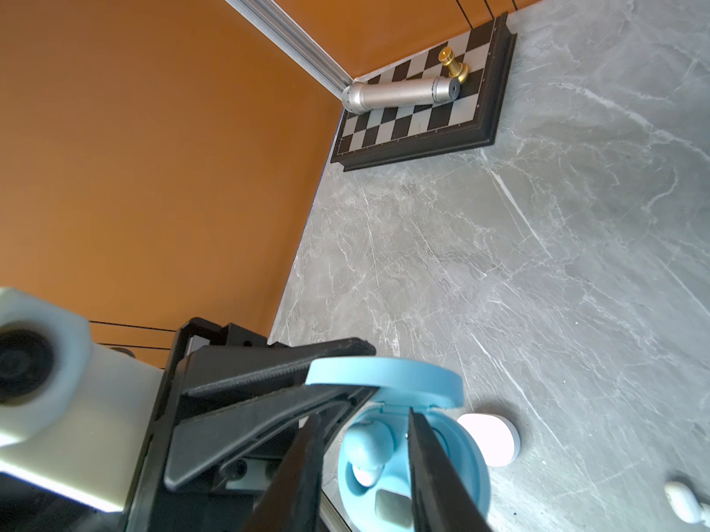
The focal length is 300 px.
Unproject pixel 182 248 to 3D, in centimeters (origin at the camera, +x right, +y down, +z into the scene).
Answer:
(-33.6, -3.2, 59.7)

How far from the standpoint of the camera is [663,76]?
0.270 m

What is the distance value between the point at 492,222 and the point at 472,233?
0.090 feet

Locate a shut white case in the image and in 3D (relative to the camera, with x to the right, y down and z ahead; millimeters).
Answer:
(489, 437), at (128, 152, 282)

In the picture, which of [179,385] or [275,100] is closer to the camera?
[179,385]

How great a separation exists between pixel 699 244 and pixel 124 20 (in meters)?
0.794

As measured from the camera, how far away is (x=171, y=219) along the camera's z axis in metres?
0.578

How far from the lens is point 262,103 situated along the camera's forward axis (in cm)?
64.3

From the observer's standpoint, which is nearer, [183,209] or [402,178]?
[402,178]

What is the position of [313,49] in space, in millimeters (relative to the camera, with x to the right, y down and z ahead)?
(-93, -451, 661)

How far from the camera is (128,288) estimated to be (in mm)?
557

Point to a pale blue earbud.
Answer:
(366, 443)

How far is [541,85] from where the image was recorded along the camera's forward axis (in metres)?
0.355

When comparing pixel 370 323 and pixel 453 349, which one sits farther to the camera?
pixel 370 323

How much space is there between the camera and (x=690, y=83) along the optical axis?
0.255 m

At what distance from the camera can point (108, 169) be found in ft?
1.685

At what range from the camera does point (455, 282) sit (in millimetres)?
375

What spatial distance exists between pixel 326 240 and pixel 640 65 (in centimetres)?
48.7

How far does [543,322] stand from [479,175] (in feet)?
0.624
